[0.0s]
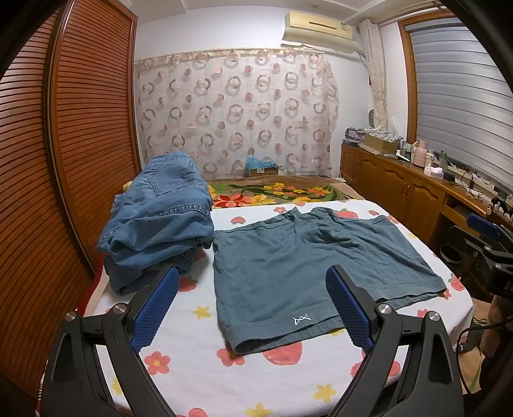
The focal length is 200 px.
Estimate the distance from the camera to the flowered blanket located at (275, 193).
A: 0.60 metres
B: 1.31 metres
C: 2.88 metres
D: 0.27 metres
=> B
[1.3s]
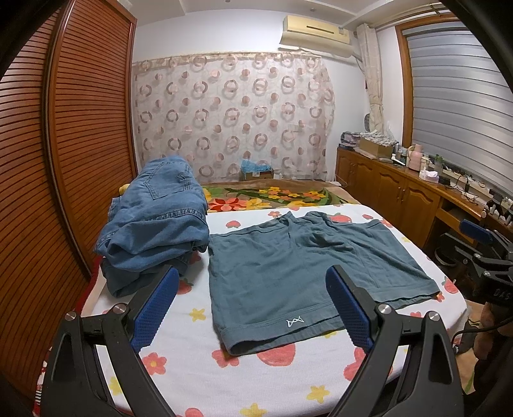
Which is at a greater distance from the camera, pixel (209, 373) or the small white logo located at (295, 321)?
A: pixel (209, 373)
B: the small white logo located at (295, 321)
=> B
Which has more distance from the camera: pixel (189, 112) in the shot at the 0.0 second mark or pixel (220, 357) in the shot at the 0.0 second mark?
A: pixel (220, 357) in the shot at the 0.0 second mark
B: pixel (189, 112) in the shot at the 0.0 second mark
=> B
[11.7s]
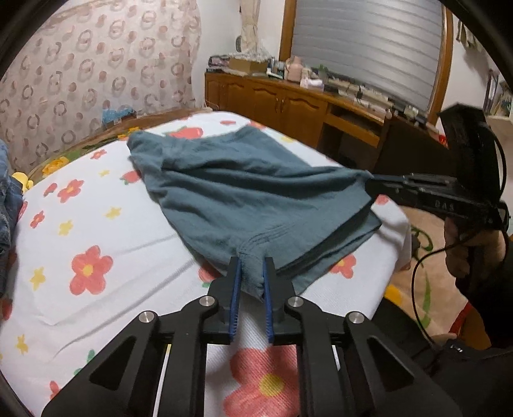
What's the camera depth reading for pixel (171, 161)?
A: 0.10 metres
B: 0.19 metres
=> B
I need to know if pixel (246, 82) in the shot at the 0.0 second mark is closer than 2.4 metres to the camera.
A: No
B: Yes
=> B
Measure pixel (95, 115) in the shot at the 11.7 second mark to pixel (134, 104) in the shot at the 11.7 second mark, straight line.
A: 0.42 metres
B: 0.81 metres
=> A
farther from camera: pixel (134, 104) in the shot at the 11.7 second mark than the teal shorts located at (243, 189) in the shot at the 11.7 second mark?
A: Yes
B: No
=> A
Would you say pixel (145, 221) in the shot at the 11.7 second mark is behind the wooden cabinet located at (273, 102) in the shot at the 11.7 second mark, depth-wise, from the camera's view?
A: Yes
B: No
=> B
